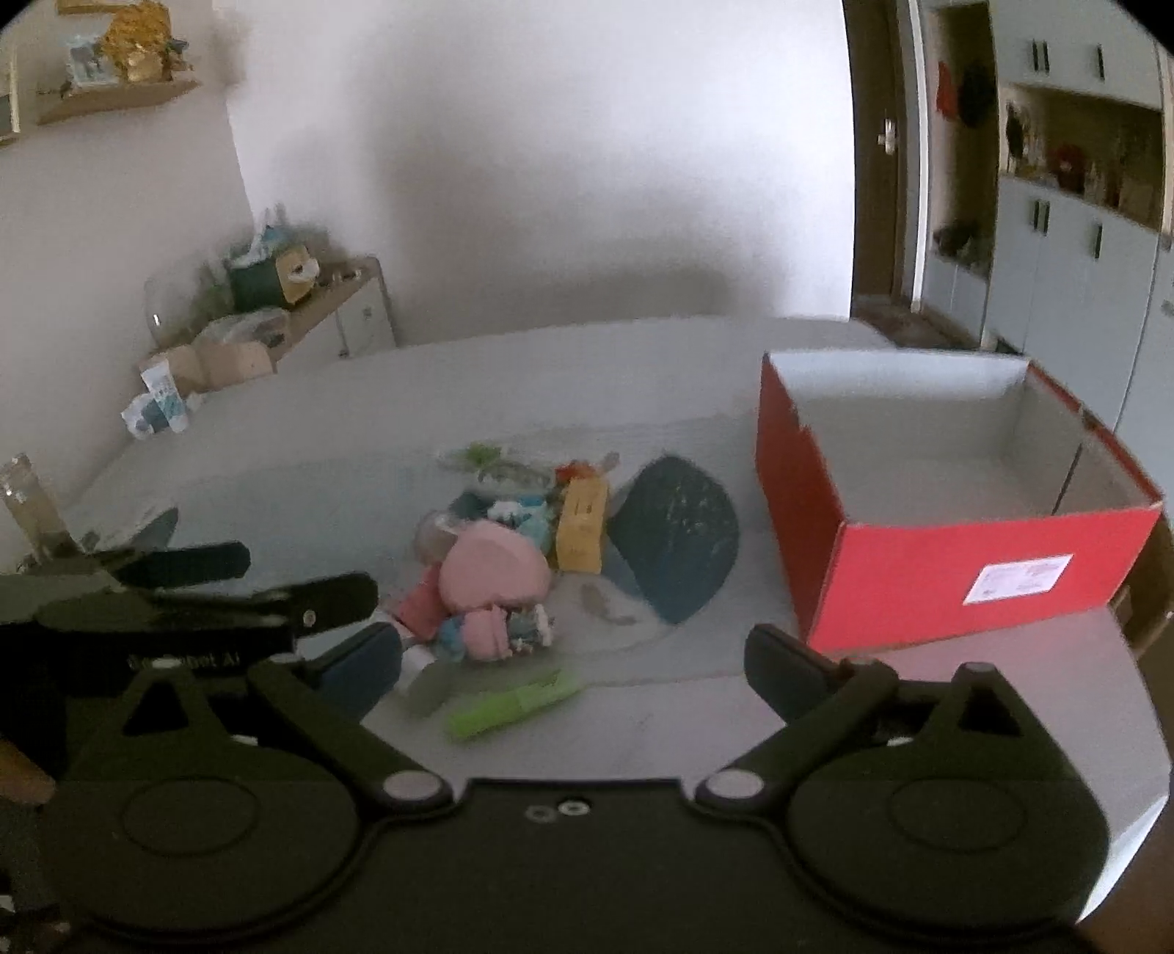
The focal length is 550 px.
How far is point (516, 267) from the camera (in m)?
1.228
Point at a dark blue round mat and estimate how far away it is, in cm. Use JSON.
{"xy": [675, 544], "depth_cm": 36.8}
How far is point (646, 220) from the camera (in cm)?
114.5
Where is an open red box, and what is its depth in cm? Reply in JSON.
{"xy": [939, 558], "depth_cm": 23.5}
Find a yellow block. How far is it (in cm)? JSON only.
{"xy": [581, 524], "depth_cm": 35.6}
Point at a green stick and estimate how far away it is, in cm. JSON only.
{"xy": [512, 704], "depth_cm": 27.1}
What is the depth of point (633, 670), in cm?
29.5
